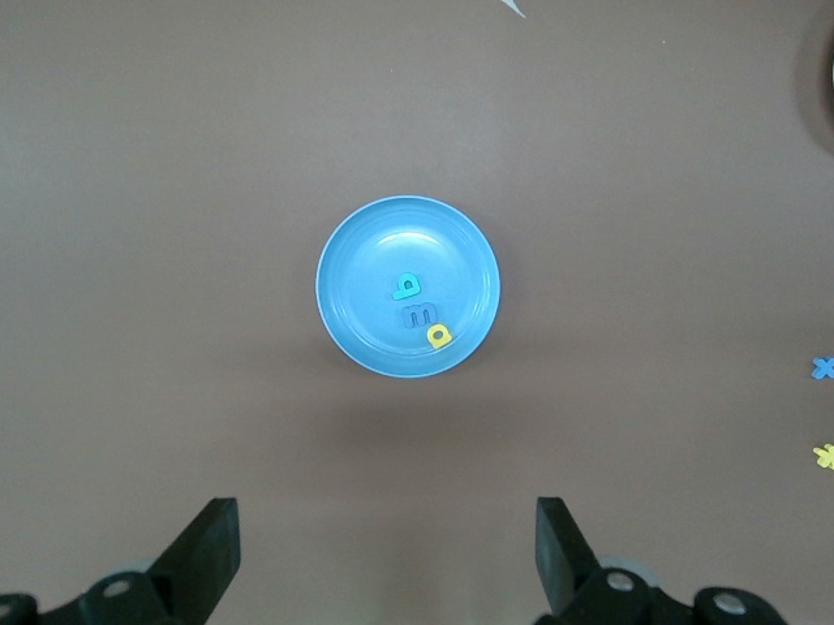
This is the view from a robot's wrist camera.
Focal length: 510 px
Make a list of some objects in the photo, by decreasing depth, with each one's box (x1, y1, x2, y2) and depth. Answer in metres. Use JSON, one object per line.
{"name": "yellow letter", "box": [426, 323, 452, 349], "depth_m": 0.566}
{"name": "blue letter m", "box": [403, 302, 438, 328], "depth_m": 0.564}
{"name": "blue plate", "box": [317, 195, 500, 378], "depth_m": 0.556}

